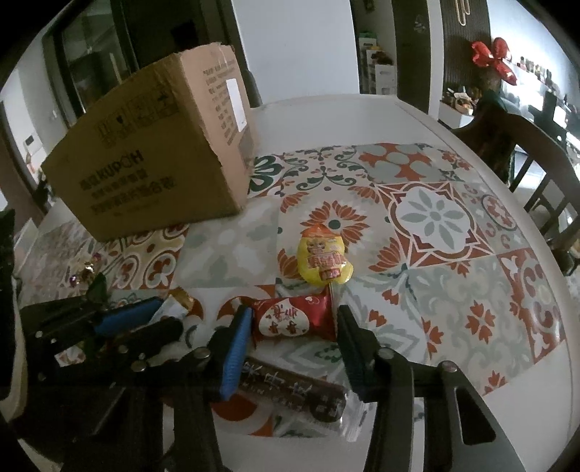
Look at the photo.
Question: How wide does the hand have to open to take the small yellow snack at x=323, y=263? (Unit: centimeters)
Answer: 3.2 cm

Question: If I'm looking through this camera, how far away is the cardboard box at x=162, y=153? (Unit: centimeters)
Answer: 13.7 cm

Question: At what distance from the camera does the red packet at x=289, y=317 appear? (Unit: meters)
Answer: 0.113 m

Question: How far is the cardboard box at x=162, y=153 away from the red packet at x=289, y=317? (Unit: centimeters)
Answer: 14.8 cm

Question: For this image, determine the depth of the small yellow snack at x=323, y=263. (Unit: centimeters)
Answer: 13.3 cm

